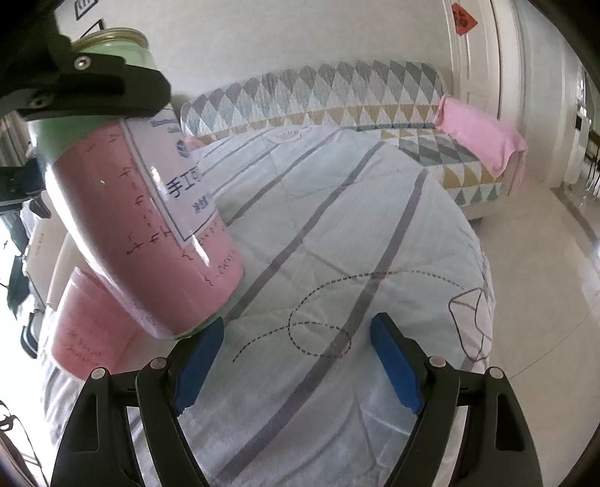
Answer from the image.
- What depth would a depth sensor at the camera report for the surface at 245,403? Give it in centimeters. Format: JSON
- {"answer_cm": 9.4}
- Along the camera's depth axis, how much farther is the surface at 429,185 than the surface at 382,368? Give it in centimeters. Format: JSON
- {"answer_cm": 7.9}
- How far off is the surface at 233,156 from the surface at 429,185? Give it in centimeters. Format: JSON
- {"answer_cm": 25.2}
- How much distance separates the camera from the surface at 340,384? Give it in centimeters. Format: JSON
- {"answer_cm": 9.3}
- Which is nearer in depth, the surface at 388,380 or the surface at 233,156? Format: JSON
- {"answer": "surface at 388,380"}
